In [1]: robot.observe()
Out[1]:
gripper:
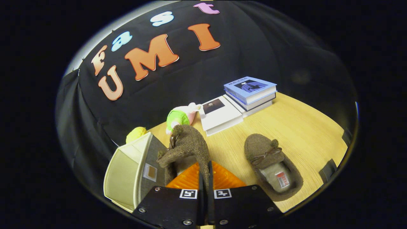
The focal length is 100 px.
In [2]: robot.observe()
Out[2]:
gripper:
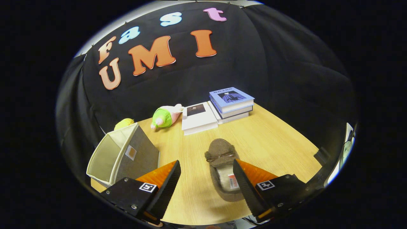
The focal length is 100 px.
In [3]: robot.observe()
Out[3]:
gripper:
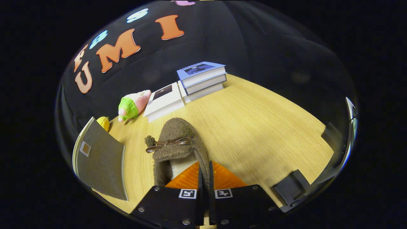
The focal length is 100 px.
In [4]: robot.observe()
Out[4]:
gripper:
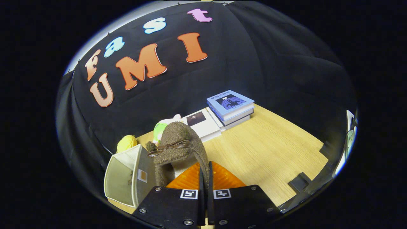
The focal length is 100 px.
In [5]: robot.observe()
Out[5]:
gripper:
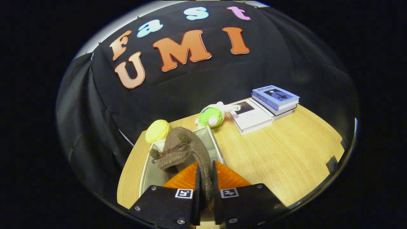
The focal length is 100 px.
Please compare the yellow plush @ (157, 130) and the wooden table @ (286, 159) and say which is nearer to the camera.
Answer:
the wooden table
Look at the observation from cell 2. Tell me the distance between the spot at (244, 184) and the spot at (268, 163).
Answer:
22.9 centimeters
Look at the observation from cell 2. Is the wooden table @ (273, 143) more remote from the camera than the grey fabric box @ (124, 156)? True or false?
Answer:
true
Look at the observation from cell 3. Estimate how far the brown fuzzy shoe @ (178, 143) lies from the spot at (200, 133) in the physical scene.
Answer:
10.5 centimeters
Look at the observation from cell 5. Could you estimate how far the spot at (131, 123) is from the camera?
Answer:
81.3 centimeters
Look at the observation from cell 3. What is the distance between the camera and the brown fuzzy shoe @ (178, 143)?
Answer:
15.1 centimeters
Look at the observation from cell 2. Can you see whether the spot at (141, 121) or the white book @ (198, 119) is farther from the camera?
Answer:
the spot at (141, 121)
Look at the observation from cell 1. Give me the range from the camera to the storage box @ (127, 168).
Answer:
25.2 centimeters
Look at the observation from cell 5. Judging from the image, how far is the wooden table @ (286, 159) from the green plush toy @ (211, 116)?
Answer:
37.0 centimeters
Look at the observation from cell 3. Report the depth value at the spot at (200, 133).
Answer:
25.2 centimeters
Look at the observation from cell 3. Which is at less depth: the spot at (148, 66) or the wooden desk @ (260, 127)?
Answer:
the wooden desk @ (260, 127)
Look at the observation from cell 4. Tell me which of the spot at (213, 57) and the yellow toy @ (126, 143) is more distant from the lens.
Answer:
the spot at (213, 57)
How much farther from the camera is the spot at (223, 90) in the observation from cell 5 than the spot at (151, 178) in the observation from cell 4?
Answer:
53.3 centimeters
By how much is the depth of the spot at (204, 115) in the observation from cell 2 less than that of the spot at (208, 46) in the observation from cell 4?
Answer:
9.3 centimeters
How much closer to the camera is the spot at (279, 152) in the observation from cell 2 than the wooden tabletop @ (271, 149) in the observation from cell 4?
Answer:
4.2 centimeters
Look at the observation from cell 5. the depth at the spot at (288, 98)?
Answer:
38.9 centimeters
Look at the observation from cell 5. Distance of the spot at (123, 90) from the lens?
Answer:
63.8 centimeters
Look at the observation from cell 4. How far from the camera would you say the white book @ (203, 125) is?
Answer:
51.2 centimeters
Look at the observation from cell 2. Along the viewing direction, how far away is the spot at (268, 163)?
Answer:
24.3 centimeters
